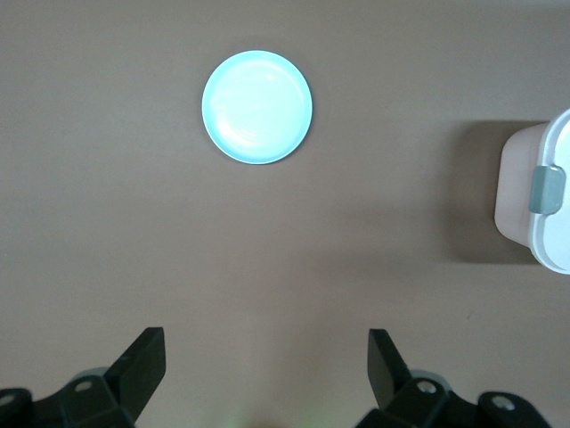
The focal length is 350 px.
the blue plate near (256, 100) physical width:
18.5 centimetres
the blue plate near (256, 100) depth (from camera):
58.9 centimetres
